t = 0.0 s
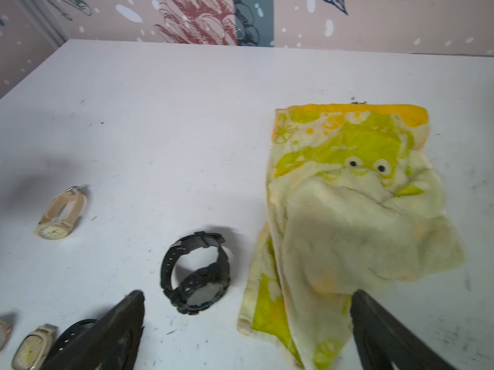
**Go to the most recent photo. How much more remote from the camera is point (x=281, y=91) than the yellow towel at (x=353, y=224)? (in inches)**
Depth difference is 6 in.

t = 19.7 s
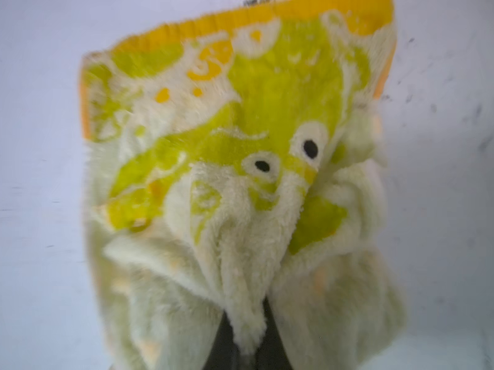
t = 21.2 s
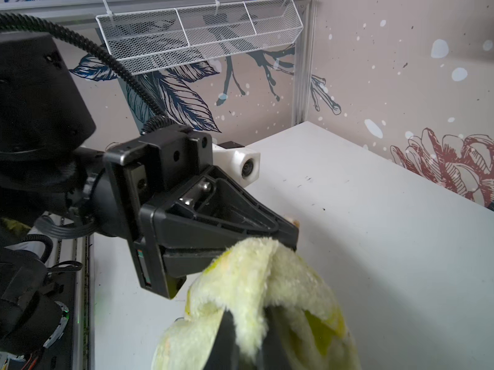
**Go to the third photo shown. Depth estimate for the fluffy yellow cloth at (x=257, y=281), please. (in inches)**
It's roughly 3 in from the lens.

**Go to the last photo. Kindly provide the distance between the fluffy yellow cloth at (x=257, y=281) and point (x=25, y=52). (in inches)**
Roughly 6 in in a straight line.

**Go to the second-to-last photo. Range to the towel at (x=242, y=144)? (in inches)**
Looks like 5 in.

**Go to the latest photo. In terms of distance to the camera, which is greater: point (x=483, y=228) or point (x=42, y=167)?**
My answer is point (x=483, y=228).

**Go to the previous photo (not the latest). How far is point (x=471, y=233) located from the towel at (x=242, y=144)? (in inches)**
About 6 in, straight-line.

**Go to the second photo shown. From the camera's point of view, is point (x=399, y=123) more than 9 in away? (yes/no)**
No.

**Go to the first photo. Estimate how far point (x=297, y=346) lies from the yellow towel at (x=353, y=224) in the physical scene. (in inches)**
I get 5 in.

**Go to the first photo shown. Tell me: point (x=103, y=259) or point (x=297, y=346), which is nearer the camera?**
Pretty sure it's point (x=297, y=346).

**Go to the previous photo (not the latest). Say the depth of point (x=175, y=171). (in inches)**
Around 5 in.

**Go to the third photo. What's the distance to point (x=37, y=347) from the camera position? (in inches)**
Around 11 in.

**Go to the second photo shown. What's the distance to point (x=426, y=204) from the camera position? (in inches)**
5 in, roughly.

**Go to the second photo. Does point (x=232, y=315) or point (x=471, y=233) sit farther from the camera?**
Point (x=471, y=233) is further.

